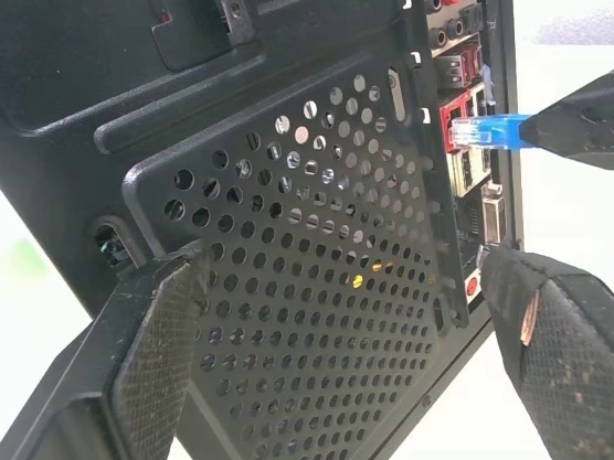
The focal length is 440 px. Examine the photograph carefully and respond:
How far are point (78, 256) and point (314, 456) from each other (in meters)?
0.12

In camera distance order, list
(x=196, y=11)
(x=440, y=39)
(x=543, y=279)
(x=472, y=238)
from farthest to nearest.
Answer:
(x=472, y=238), (x=440, y=39), (x=196, y=11), (x=543, y=279)

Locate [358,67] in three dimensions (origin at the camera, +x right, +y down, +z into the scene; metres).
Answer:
(0.016, -0.049, 0.131)

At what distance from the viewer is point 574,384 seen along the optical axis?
65 mm

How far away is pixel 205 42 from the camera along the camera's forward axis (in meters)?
0.10

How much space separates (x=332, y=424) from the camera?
0.542ft

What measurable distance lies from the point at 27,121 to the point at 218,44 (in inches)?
1.76

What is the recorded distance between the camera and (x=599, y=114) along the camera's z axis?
12.0cm

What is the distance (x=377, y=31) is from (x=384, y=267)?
8.3cm

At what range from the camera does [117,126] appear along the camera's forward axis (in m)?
0.09

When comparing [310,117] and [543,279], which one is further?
[310,117]

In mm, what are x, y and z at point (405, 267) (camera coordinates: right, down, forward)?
(39, 15, 174)

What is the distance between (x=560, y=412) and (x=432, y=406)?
0.17 m

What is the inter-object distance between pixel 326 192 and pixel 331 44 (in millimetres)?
43

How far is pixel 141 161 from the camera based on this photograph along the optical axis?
0.320 feet

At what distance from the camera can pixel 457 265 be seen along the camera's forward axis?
0.637 ft

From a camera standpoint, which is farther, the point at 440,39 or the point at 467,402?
the point at 467,402

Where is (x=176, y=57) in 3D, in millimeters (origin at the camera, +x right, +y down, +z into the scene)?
(-30, -39, 97)

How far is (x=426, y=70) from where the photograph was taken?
0.491 ft

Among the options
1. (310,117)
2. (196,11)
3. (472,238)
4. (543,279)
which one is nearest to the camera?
(543,279)

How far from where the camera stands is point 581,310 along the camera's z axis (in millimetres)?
65

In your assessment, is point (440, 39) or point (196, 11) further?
point (440, 39)

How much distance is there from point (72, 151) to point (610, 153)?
137mm
